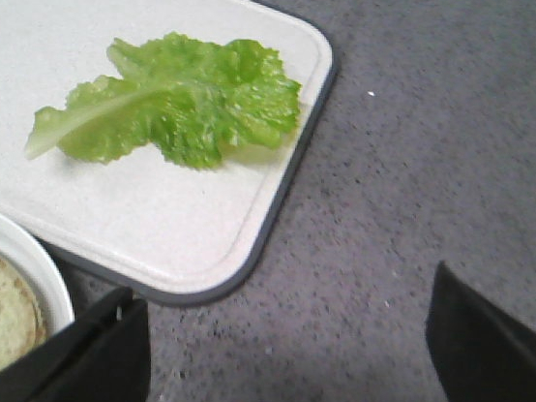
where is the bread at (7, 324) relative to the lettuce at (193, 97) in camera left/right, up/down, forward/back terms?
left by 0.067 metres / down by 0.116 metres / back by 0.084 metres
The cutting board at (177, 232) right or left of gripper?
left
